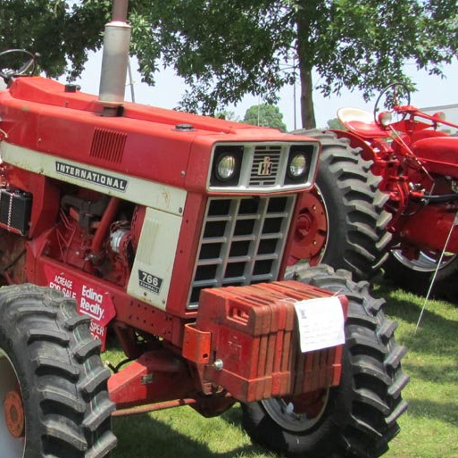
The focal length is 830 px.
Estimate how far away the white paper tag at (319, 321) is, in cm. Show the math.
Edge pixels: (317, 297), (324, 349)
Actual size ~ 22.0 cm
Apparent size = sqrt((324 - 317)**2 + (349 - 297)**2) = 52 px
Distance from the camera = focal length * actual size / apparent size = 830 * 22.0 / 52 = 351.2 cm
